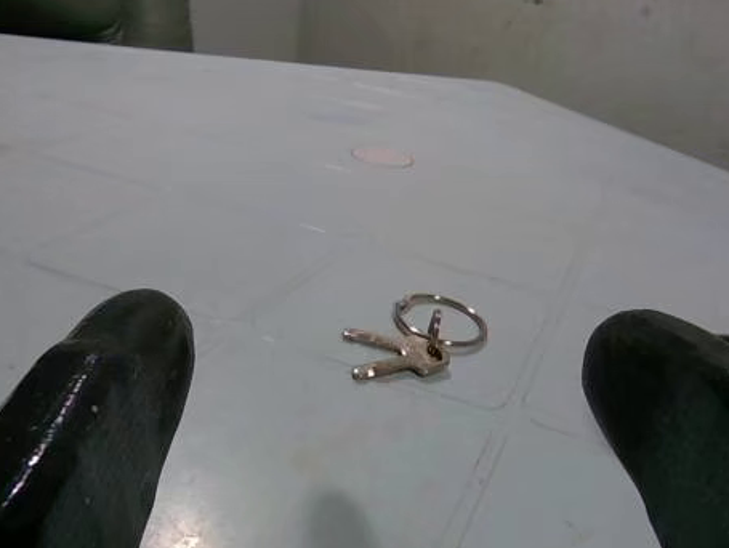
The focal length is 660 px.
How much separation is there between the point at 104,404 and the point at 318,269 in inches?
10.09

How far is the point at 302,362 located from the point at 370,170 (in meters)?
0.262

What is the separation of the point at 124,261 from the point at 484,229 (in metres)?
0.222

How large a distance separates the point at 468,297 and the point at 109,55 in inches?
22.13

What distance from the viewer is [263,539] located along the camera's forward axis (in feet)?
0.576

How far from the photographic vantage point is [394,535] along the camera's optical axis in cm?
18.5

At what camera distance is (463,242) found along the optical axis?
38.8cm

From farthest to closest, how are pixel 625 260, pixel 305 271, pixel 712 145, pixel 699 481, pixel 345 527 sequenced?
pixel 712 145 → pixel 625 260 → pixel 305 271 → pixel 345 527 → pixel 699 481

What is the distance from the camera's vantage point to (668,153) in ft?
2.529

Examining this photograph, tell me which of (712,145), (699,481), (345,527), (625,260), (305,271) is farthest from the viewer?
(712,145)

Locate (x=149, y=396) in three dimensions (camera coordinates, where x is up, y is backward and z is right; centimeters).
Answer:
(-1.5, -8.1, -2.7)

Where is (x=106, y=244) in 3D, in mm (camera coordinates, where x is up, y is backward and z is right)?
(15, -312, -126)

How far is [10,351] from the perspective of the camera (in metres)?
0.227

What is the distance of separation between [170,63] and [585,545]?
0.676 metres

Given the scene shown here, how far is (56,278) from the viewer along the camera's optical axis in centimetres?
27.8

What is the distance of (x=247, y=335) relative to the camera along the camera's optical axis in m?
0.262

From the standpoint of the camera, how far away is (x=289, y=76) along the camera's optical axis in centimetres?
76.6

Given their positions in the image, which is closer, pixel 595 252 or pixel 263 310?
pixel 263 310

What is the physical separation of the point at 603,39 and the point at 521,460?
0.888 metres

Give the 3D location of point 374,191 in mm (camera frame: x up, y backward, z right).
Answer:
(57, -446, 7)

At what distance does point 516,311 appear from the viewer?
320mm

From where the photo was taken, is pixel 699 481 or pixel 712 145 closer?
pixel 699 481

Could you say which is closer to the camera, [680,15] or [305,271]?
[305,271]
